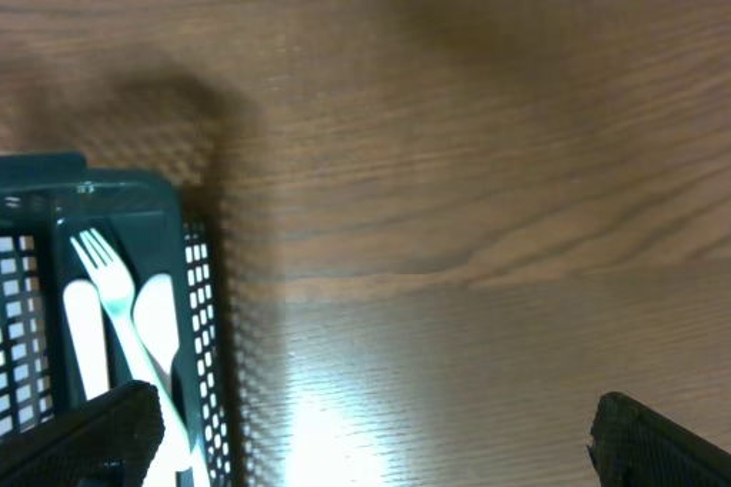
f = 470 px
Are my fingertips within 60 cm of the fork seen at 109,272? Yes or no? Yes.
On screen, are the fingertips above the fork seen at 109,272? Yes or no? No.
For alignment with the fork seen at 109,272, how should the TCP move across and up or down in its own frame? Shift 166 mm left and 58 mm down.
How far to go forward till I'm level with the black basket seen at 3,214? The black basket seen at 3,214 is 162 mm ahead.
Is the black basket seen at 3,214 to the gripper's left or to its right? I'm going with left.
